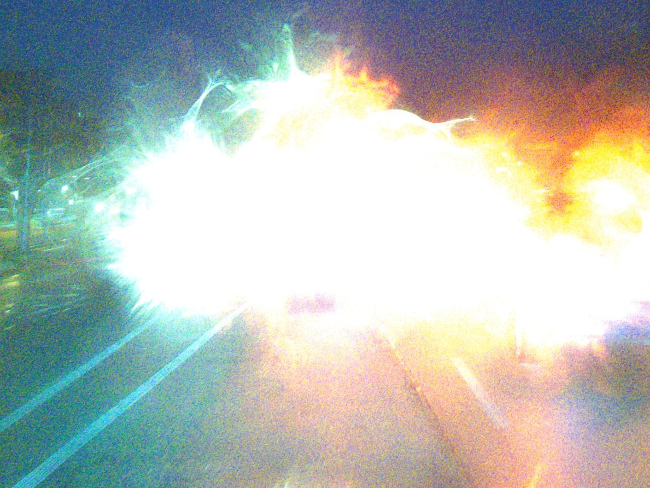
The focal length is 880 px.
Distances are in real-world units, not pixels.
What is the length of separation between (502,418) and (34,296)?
1084cm

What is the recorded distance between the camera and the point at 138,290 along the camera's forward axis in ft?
53.7

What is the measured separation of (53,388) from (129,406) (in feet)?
3.24

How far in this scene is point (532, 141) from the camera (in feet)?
193

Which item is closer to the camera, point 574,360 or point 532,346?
point 574,360

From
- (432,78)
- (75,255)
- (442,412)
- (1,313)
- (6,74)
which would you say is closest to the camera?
(442,412)

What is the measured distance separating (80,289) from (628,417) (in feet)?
40.8

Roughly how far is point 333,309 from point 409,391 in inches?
266

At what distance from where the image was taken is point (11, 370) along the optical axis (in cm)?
858

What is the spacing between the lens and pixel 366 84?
61.2 meters

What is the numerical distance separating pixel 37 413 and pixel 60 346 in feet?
10.1

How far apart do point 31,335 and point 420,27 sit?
52.7 metres

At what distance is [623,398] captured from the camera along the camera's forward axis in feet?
25.5

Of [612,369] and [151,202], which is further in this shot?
[151,202]

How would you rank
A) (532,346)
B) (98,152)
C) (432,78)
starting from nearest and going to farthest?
(532,346) → (98,152) → (432,78)

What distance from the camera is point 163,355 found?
931 cm

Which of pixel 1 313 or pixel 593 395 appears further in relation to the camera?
pixel 1 313

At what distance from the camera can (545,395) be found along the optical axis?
7457 mm

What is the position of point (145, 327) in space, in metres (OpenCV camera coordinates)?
(-2.28, 1.01, 11.37)

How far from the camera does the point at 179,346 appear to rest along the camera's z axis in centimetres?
1010

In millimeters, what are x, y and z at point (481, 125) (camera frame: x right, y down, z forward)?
(10928, -7898, 60765)

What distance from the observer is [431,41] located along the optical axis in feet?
198

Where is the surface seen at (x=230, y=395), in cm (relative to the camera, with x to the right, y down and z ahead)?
(-78, 120, 744)
